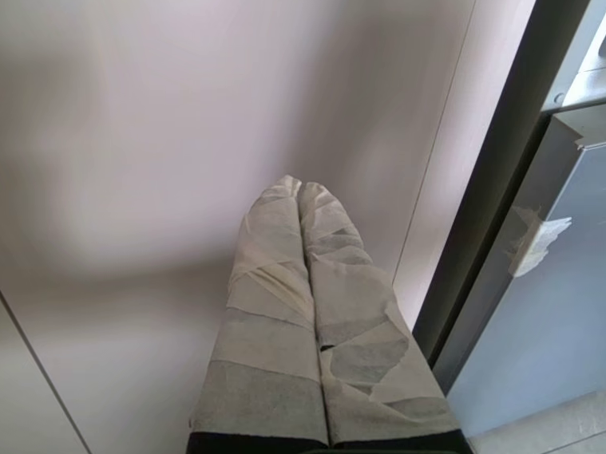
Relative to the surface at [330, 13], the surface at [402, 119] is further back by 10.7 cm.
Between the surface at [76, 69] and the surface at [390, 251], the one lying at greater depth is the surface at [390, 251].
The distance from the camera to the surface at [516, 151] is 57.6 cm.
